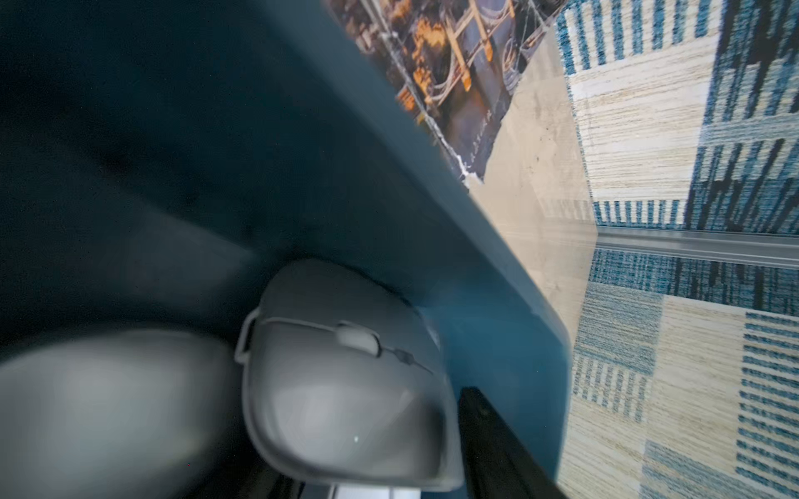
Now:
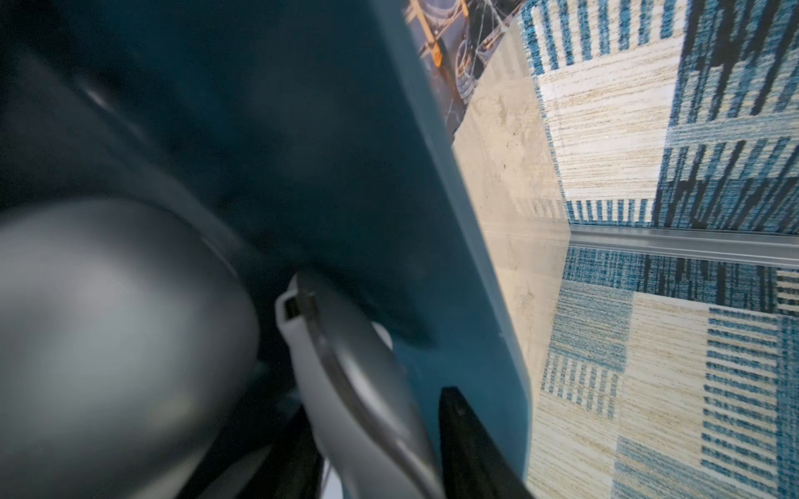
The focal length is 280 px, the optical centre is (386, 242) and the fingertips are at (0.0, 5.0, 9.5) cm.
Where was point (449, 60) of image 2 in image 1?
[498, 55]
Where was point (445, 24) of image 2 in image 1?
[495, 24]
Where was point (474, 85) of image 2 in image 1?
[518, 78]
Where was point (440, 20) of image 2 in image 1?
[491, 21]
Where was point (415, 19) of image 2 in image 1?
[473, 19]
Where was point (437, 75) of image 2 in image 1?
[488, 68]
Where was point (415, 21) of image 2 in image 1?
[473, 21]
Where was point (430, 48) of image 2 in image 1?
[483, 45]
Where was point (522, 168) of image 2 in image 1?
[553, 163]
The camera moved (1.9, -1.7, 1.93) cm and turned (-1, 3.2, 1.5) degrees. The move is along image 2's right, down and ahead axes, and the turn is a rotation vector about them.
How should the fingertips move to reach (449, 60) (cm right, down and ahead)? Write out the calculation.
Same point in image 1: (498, 55)
Lens distortion: small
Without the rotation = (498, 55) rotated by (1, -3.2, -1.5) degrees = (477, 49)
Shift in x = 477 - 449 = 28 px
Pixels from centre = 477 - 386 = 91 px
Depth = (focal length * move right - pixels from centre * move ahead) / shift = (280 * 1.9 - 91 * 1.93) / 28 = (532 - 175.63) / 28 = 356.37 / 28 = 12.7 cm
Right of the camera ~ 2.9 cm
Down from the camera ~ -7.7 cm
From the fingertips = (right, down, depth) - fingertips = (2.9, -7.7, 12.7) - (0.0, 5.0, 9.5) = (2.9, -12.7, 3.2) cm
Between the fingers? no
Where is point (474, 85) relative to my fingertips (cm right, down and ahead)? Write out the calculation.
Same point in image 1: (518, 78)
Lens distortion: small
Without the rotation = (518, 78) rotated by (1, -3.2, -1.5) degrees = (496, 72)
Shift in x = 496 - 474 = 22 px
Pixels from centre = 496 - 386 = 110 px
Depth = (focal length * move right - pixels from centre * move ahead) / shift = (280 * 1.9 - 110 * 1.93) / 22 = (532 - 212.3) / 22 = 319.7 / 22 = 14.5 cm
Right of the camera ~ 4.6 cm
Down from the camera ~ -7.6 cm
From the fingertips = (right, down, depth) - fingertips = (4.6, -7.6, 14.5) - (0.0, 5.0, 9.5) = (4.6, -12.6, 5.0) cm
Between the fingers? no
